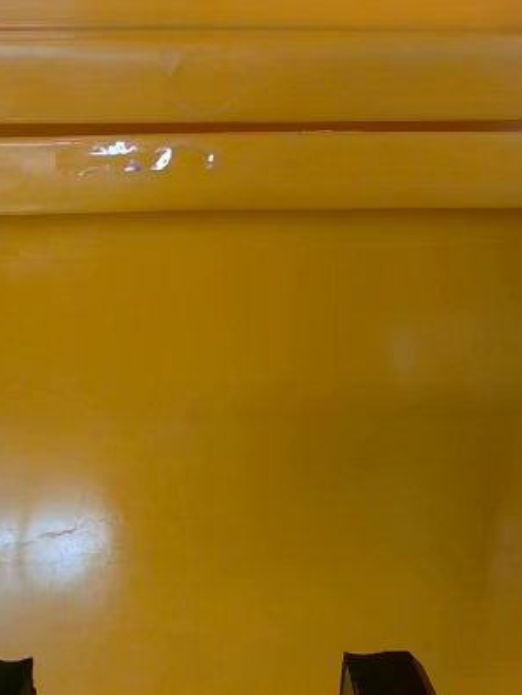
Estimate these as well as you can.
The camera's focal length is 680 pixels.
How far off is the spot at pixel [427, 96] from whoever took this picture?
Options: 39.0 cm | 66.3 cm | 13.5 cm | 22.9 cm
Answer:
13.5 cm
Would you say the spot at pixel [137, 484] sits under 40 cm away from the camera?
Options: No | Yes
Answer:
Yes
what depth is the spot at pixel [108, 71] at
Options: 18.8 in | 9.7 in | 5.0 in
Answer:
5.0 in
